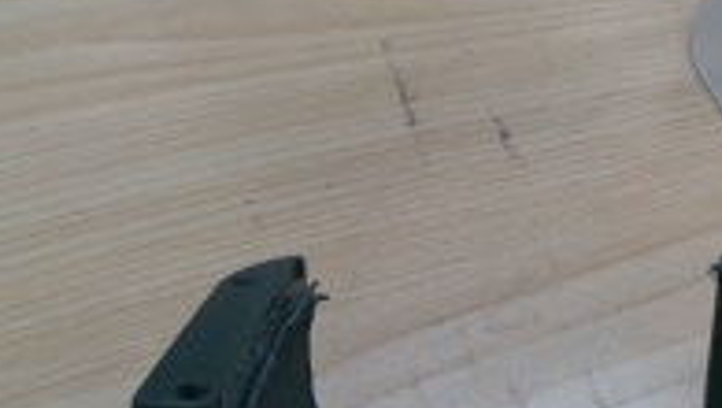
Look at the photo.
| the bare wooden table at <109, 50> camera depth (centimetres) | 22.3 |
